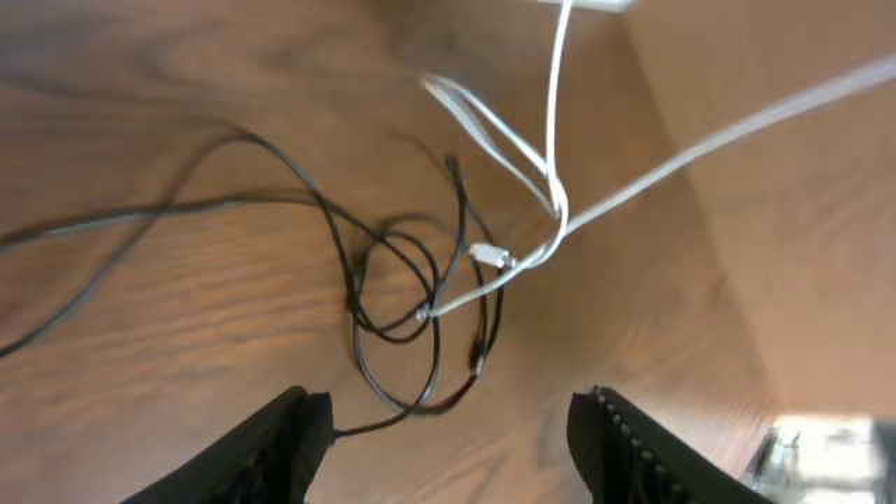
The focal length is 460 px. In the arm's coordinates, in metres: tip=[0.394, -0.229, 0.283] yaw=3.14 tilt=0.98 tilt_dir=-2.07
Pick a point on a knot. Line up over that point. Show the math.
Knot: at (433, 296)
Spot straight below the gripper: (210, 418)
Gap right in the image ≈ 0.183 m
Gap up in the image ≈ 0.118 m
Image right, in the arm's axes = (cos(yaw), sin(yaw)) = (cos(3.14), sin(3.14)) = (-1.000, 0.002)
Image up, in the arm's axes = (-sin(yaw), cos(yaw)) = (-0.002, -1.000)
Move = gap right * image right + gap up * image up = 0.183 * (-1.000, 0.002) + 0.118 * (-0.002, -1.000) = (-0.183, -0.118) m
New position = tip + move = (0.394, -0.229) + (-0.183, -0.118) = (0.211, -0.347) m
Distance to move = sqrt((-0.183)^2 + (-0.118)^2) = 0.218 m
Lined up before the move (within 0.02 m)? 0.218 >= 0.02, so no
